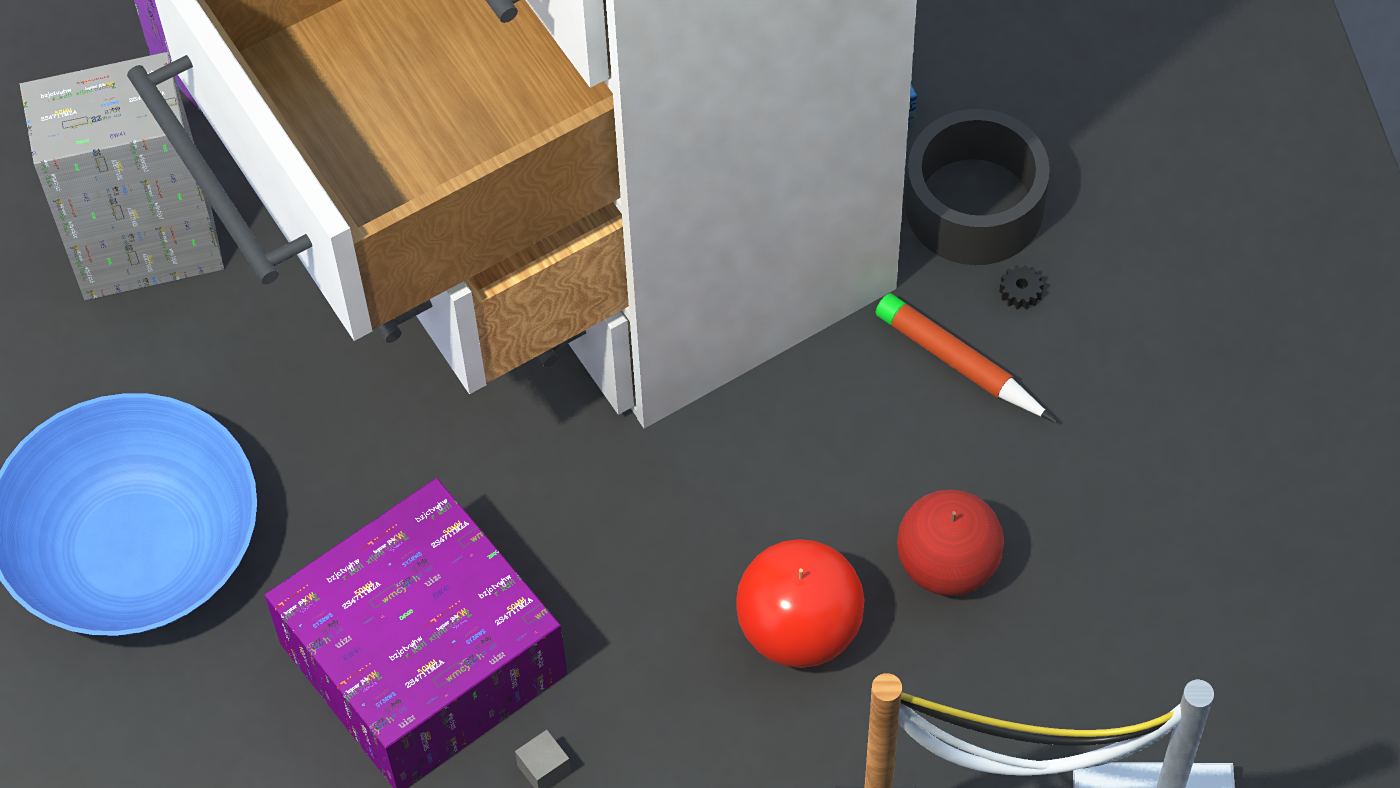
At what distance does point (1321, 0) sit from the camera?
7.240 feet

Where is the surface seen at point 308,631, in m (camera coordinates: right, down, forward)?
(-0.237, 0.144, 1.901)

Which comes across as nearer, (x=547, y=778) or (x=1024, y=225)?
(x=547, y=778)

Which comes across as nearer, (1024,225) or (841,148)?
(841,148)

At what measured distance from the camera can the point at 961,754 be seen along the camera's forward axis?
5.886ft

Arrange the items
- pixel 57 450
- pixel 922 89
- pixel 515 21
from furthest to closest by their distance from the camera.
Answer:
pixel 922 89 > pixel 57 450 > pixel 515 21

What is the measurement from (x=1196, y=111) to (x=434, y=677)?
68.1 centimetres

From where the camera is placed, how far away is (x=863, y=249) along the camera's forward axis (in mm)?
2025

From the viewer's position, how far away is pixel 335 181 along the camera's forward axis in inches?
72.35

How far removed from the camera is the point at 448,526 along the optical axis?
193.4 centimetres

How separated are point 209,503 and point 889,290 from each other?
470mm

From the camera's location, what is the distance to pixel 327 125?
73.11 inches

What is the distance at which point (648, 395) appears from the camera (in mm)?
2016

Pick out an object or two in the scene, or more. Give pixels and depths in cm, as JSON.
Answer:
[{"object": "block", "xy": [543, 761], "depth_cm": 191.2}, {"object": "box", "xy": [418, 634], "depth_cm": 189.9}]

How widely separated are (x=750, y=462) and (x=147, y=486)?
15.40 inches

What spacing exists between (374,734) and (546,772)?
111 millimetres

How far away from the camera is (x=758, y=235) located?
1.93 metres

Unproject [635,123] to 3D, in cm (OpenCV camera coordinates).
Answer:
(-3.6, -15.1, 174.7)
